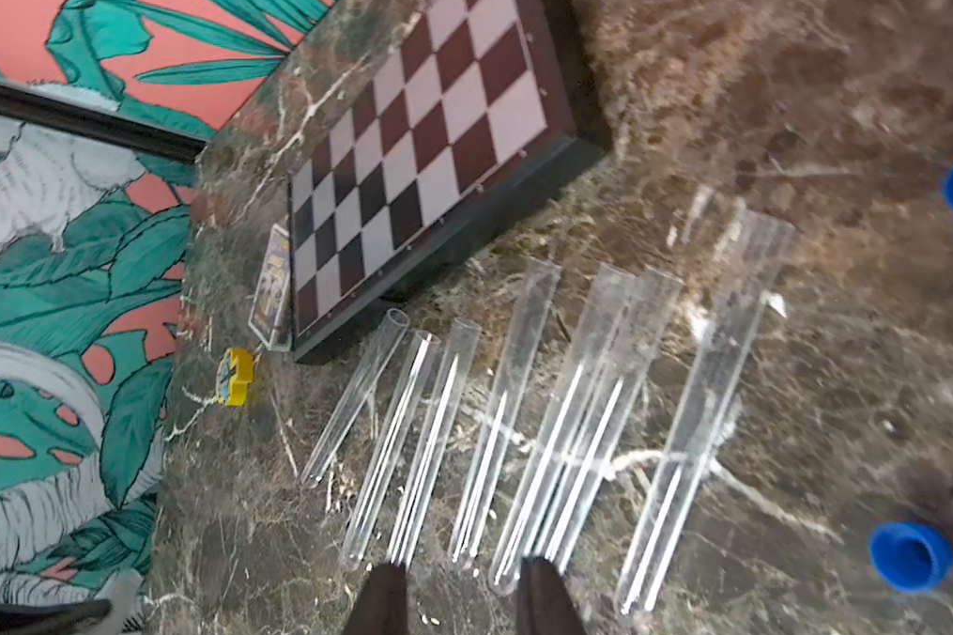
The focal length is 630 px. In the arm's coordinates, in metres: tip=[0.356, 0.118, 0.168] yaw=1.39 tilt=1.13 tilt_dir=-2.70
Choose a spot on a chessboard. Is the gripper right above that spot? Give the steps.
Chessboard: at (419, 137)
Going straight down, the gripper lands at: (869, 543)
Gap right in the picture ≈ -0.189 m
Gap up in the picture ≈ 0.194 m
Picture right, in the arm's axes = (cos(yaw), sin(yaw)) = (cos(1.39), sin(1.39)) = (0.180, 0.984)
Picture up, in the arm's axes = (-sin(yaw), cos(yaw)) = (-0.984, 0.180)
Move = gap right × picture right + gap up × picture up = -0.189 × (0.180, 0.984) + 0.194 × (-0.984, 0.180) = (-0.225, -0.151) m
Goal = tip + move = (0.356, 0.118) + (-0.225, -0.151) = (0.131, -0.033) m
Distance to move = √((-0.225)² + (-0.151)²) = 0.271 m
Lined up (within 0.02 m)? 0.271 ≥ 0.02, so no
